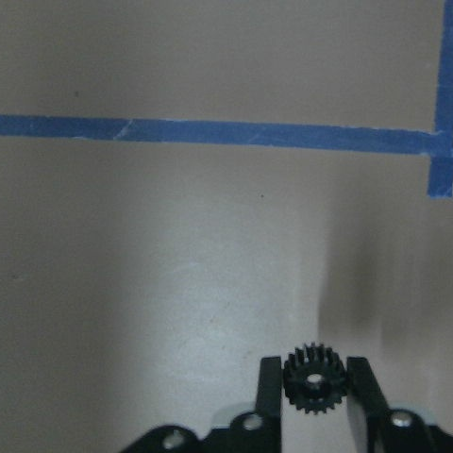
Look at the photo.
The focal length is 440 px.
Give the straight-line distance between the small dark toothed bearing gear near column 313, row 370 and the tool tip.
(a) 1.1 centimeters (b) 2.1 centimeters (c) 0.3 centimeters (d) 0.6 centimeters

b

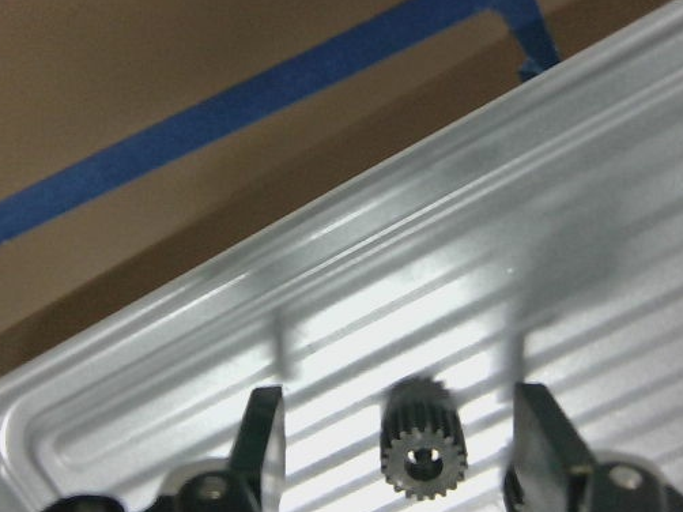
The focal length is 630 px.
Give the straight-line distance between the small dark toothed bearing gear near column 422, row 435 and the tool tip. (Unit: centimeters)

0.9 centimeters

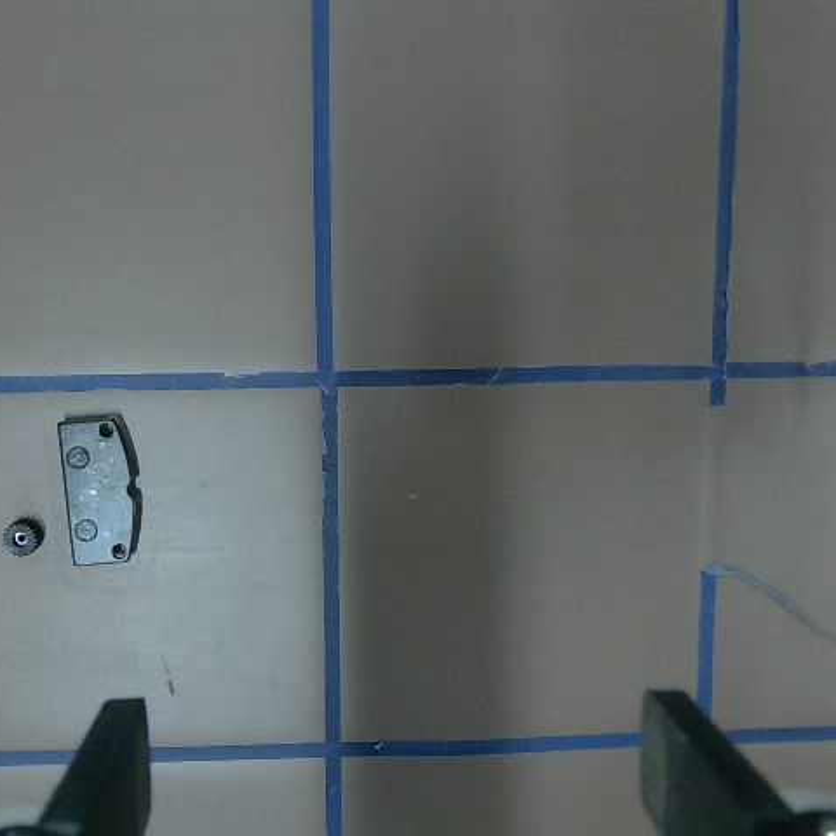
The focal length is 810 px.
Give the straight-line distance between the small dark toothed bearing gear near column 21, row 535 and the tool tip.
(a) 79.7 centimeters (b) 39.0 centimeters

b

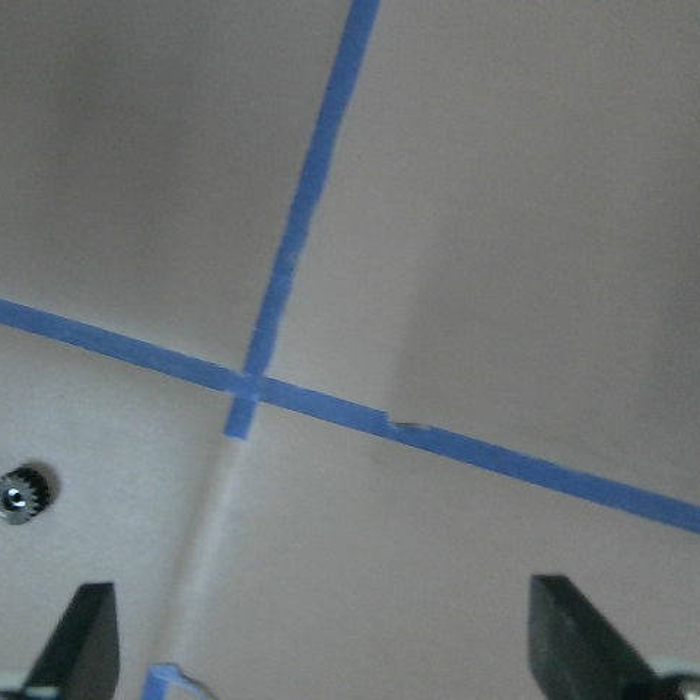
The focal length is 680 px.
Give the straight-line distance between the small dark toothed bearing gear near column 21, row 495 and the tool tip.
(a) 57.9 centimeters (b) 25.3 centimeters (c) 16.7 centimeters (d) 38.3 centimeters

c

